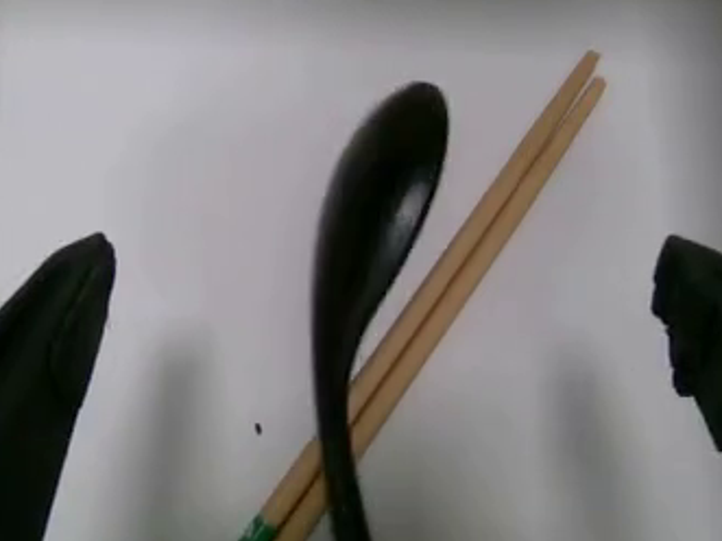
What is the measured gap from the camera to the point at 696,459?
165mm

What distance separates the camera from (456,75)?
185 mm

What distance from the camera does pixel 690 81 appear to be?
0.614 feet

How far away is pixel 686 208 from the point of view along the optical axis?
0.592ft

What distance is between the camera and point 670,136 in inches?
7.30

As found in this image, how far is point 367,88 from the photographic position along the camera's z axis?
0.608 ft
